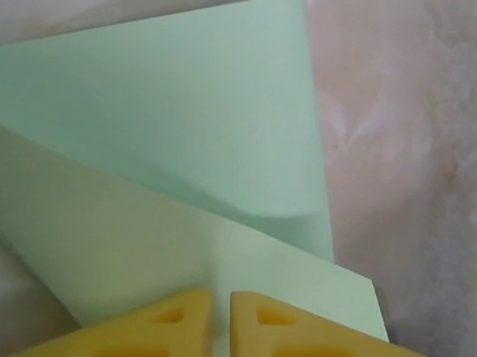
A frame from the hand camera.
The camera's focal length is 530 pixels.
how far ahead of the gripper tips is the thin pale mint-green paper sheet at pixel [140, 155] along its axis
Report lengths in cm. 1.1 cm
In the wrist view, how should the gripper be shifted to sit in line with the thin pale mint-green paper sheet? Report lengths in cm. left: 1.5 cm, then up: 2.7 cm
